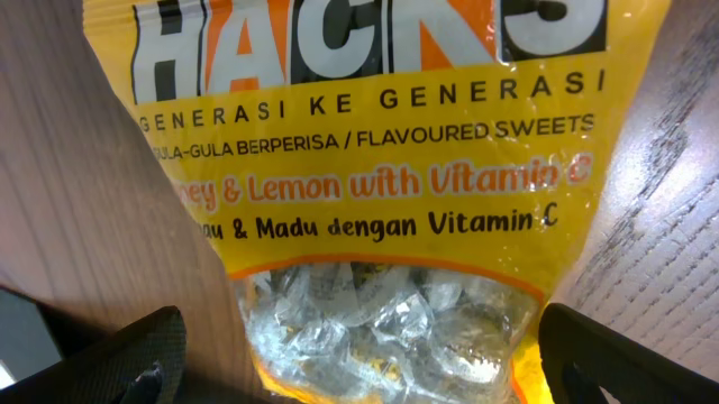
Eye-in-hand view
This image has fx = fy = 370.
Point (647, 176) or point (545, 150), which one's closer? Answer in a sentence.
Point (545, 150) sits closer.

What is the true 3D distance from point (215, 214) to point (573, 328)? Answer in a sentence.
That's roughly 8.2 cm.

Of point (684, 64) and point (588, 253), which lies nearer to the camera? Answer in a sentence.
Point (684, 64) is closer.

From this vantage point, how far off is point (215, 214)? Tell me briefly.
Estimated at 7.5 cm.

the depth at point (455, 235)? Tell me briefly.
About 6.6 cm from the camera.

